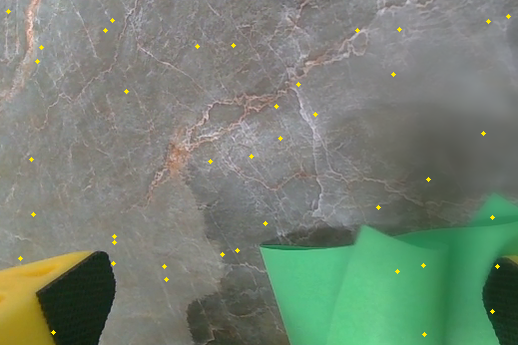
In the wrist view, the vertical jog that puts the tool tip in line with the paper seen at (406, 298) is 1.0 centimetres down.
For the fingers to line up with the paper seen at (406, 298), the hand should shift 2.7 centimetres to the right.
